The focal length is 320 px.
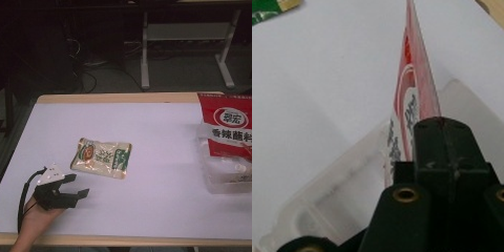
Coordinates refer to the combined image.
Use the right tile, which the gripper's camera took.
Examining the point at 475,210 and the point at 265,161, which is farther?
the point at 265,161

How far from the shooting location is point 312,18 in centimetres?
44.1

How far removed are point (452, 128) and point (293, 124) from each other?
1.018 ft

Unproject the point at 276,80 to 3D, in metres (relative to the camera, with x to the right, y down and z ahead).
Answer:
(-0.127, -0.057, 0.411)

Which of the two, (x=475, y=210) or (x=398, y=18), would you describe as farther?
(x=398, y=18)

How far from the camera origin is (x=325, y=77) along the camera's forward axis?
41.4 centimetres

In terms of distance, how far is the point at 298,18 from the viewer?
0.440 m

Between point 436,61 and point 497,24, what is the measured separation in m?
0.137

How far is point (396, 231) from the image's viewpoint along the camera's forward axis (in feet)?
0.199

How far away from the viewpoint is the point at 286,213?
1.174 feet

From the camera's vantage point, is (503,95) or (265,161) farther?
(503,95)

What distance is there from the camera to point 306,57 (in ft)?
1.385

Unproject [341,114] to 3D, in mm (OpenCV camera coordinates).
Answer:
(-44, -15, 400)

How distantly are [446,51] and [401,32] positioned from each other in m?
0.068

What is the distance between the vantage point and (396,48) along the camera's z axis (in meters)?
0.431

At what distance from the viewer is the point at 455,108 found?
0.357 m

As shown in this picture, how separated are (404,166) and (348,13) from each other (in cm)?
39.4

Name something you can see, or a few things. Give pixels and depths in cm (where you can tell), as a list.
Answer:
- container (340,200): 36.6 cm
- pouch (413,83)
